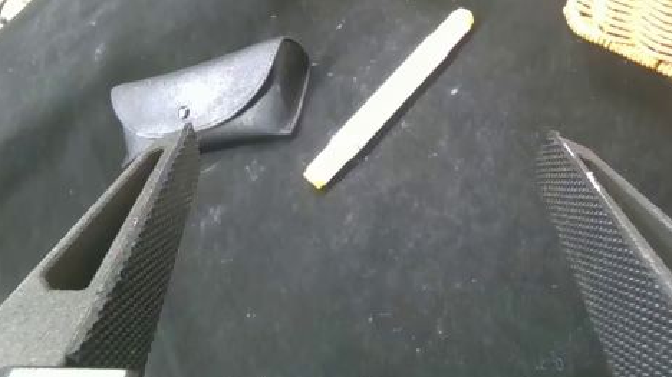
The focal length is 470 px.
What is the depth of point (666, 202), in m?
0.214
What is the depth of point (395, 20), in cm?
34.6
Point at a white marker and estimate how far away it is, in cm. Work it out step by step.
Position in the image: (408, 78)
Edges: (310, 182), (470, 11)
Apparent size = sqrt((470 - 310)^2 + (182 - 11)^2) = 234 px
True size ≈ 15.5 cm
Depth = focal length * true size / apparent size = 470 * 15.5 / 234 = 31.1 cm
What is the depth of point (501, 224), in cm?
24.2
